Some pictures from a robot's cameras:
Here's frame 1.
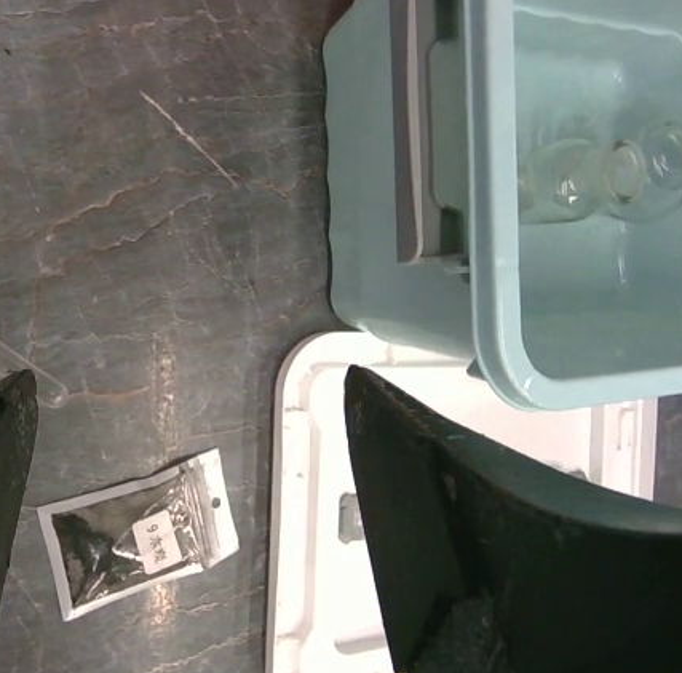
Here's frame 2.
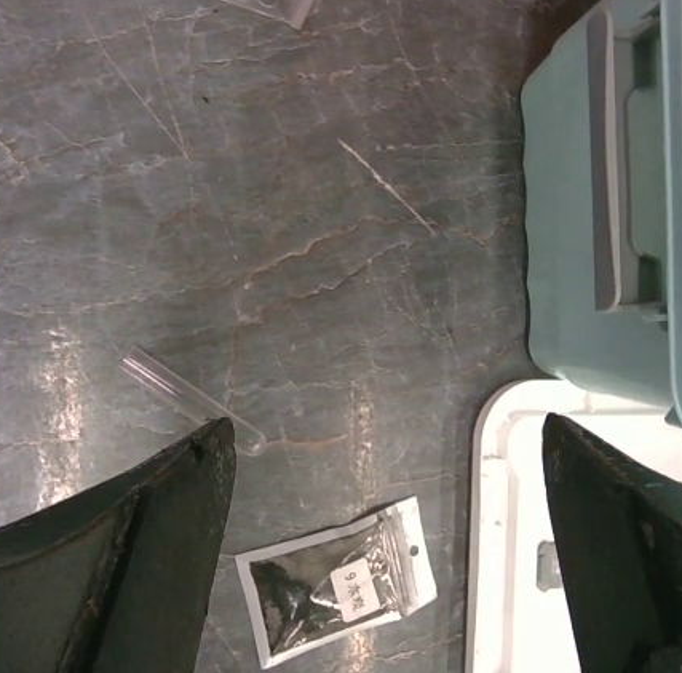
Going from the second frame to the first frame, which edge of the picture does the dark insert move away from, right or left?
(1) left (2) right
2
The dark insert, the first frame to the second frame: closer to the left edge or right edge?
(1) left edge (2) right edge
2
